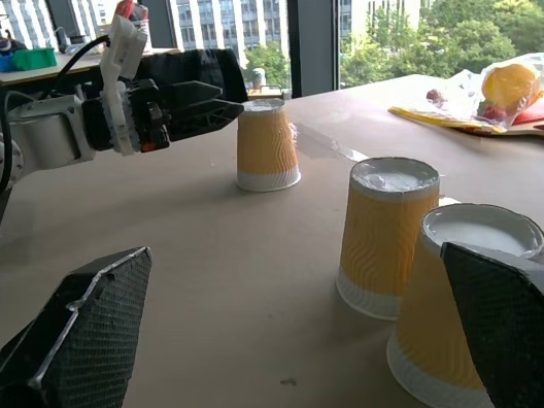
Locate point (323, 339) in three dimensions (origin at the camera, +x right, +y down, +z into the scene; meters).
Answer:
(0.032, 0.085, 0.253)

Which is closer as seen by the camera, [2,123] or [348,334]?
[348,334]

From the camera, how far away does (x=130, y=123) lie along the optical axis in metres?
0.365

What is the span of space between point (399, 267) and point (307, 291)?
0.077m

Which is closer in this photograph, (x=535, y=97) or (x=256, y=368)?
(x=256, y=368)

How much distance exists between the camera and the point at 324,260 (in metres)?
0.326

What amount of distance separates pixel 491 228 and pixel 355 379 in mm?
107

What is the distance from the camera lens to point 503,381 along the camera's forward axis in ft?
0.253

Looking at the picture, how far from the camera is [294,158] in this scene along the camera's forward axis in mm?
441

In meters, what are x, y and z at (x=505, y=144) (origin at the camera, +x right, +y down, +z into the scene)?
(0.286, -0.072, 0.508)

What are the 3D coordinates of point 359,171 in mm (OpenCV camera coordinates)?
(54, -20, 255)

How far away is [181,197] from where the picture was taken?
0.454m

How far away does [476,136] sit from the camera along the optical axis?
1.777ft

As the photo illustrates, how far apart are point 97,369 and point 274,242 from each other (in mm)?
289

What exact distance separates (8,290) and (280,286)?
0.747ft

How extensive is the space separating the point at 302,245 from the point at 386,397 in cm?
15.4

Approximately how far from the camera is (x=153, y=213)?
16.67 inches

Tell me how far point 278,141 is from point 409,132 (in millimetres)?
246

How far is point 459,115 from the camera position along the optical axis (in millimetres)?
562

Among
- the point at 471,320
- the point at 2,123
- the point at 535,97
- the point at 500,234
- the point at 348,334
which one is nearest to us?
the point at 471,320

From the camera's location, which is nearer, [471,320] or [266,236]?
[471,320]

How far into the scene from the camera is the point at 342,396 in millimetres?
216

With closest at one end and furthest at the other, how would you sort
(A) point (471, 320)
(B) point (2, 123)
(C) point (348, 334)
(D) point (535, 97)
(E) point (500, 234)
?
(A) point (471, 320) → (E) point (500, 234) → (C) point (348, 334) → (B) point (2, 123) → (D) point (535, 97)
